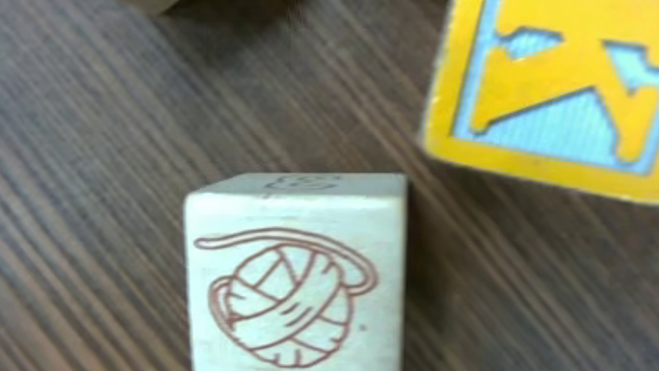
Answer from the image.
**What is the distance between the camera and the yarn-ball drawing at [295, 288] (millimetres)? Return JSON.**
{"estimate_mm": 72}

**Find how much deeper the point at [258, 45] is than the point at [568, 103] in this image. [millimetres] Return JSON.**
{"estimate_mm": 35}

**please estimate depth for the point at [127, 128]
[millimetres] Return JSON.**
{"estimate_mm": 105}

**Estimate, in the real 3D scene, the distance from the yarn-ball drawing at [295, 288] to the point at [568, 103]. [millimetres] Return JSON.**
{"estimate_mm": 40}

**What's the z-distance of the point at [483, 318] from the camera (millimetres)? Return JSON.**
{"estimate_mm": 100}

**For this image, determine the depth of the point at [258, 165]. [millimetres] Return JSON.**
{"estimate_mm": 102}

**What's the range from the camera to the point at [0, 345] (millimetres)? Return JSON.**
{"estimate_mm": 116}

